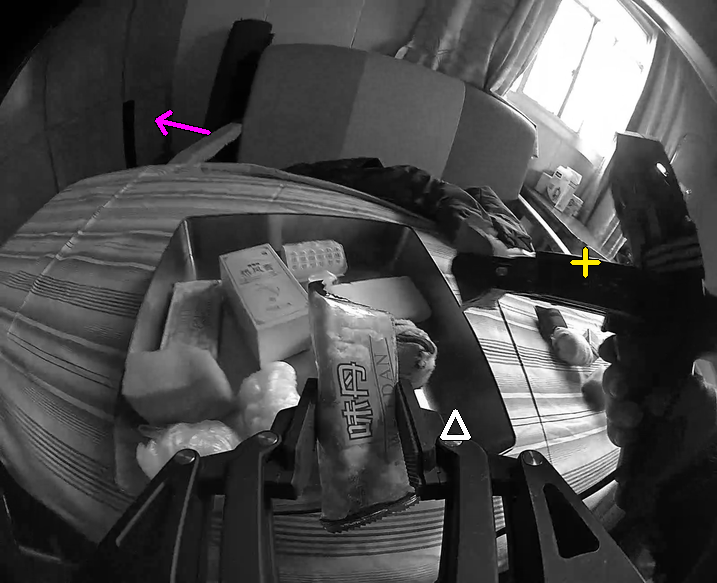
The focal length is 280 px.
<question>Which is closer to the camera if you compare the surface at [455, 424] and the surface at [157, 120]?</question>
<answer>surface at [455, 424]</answer>
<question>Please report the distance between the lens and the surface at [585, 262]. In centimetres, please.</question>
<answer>7.9</answer>
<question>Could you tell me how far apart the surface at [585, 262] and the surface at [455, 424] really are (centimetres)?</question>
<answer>19.1</answer>
